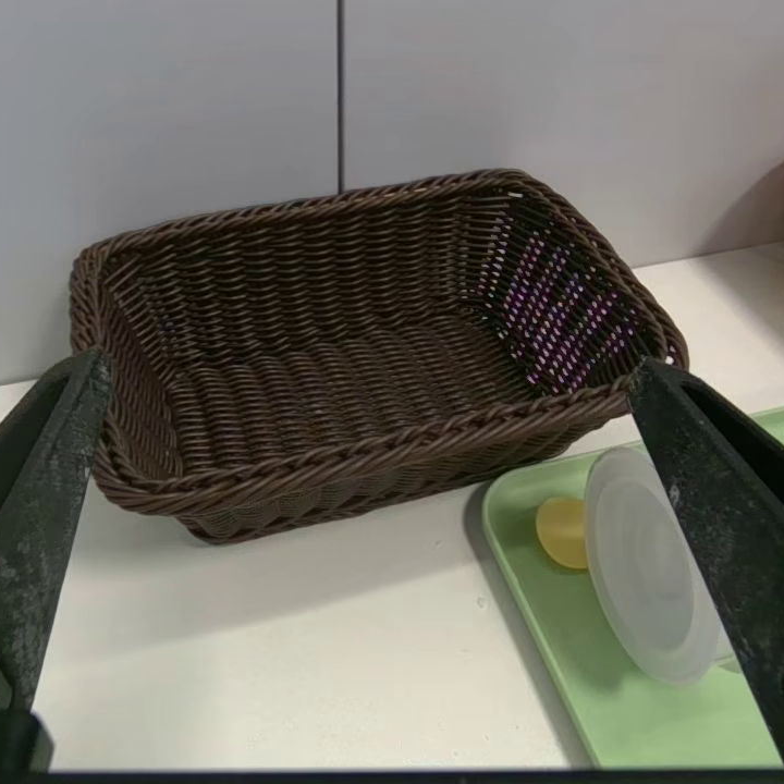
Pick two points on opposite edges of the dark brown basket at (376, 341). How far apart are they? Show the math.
Physical size: about 19.1 cm
Edge pixels: (348, 191), (406, 499)
Apparent size = sqrt((406 - 348)^2 + (499 - 191)^2) = 313 px
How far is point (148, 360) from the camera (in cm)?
43.9
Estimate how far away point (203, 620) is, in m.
0.36
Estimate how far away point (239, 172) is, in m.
0.41
